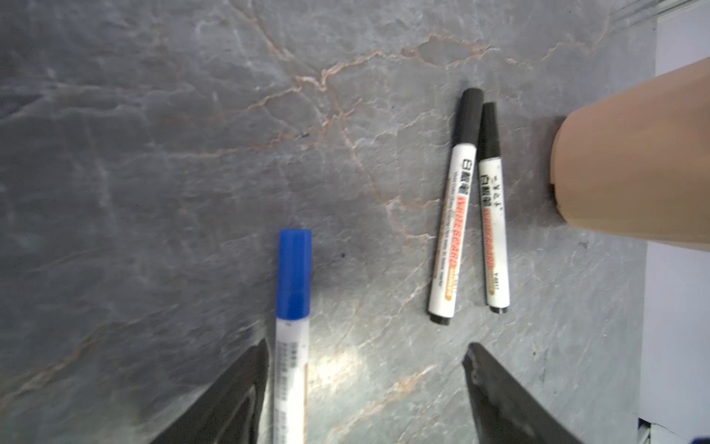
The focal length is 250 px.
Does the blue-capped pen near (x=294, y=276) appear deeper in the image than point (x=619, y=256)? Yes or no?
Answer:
No.
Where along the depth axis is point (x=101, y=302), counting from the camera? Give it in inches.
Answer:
3.2
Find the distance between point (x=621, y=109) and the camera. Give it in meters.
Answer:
0.188
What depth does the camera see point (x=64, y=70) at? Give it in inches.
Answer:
3.0
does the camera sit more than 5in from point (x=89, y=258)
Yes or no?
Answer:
No.
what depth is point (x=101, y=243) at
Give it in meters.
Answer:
0.081
